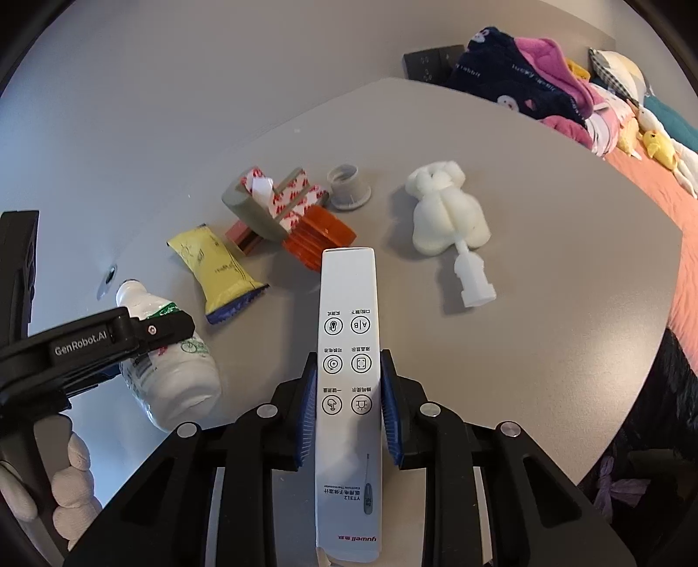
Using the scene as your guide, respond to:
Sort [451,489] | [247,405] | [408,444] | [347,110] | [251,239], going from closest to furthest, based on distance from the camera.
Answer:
[451,489]
[408,444]
[247,405]
[251,239]
[347,110]

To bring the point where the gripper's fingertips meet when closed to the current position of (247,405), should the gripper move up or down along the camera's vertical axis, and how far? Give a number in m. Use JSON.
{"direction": "down", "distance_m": 0.033}

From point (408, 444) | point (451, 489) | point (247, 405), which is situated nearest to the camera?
point (451, 489)

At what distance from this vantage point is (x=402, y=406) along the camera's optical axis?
0.08m

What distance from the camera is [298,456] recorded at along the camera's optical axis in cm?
6.6

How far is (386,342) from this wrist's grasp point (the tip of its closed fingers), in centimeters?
2.5

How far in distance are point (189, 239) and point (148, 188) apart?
19.8 centimetres

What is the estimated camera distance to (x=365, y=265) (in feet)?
0.42

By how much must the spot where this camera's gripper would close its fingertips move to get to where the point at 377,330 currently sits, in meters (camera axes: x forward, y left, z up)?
(-0.017, -0.010, 0.021)

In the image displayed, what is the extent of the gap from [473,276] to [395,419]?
0.09m

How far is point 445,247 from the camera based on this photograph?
15.4 cm

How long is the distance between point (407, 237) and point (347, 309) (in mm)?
80

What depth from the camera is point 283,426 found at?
0.07 m

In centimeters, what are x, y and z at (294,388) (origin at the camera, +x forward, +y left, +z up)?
(9.3, 2.1, -3.5)

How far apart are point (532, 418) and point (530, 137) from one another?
0.863 feet

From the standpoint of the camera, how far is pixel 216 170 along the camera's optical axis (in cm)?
32.6

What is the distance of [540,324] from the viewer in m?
0.12

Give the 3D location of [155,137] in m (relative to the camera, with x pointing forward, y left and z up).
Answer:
(0.247, 0.271, 0.215)

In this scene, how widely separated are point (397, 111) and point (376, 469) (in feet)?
1.15

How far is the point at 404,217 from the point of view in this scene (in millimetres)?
183

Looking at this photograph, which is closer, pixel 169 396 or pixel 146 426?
pixel 169 396

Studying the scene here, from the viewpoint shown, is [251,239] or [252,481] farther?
[251,239]

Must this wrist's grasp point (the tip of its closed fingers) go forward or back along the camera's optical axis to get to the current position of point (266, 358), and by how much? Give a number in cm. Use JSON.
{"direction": "forward", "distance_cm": 2.9}

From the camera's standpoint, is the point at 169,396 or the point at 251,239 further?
the point at 251,239

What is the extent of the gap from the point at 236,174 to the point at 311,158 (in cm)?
11.0

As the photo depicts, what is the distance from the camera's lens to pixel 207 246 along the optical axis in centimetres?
19.8

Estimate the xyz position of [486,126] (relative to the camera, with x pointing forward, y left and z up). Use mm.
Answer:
(218, -146, 179)
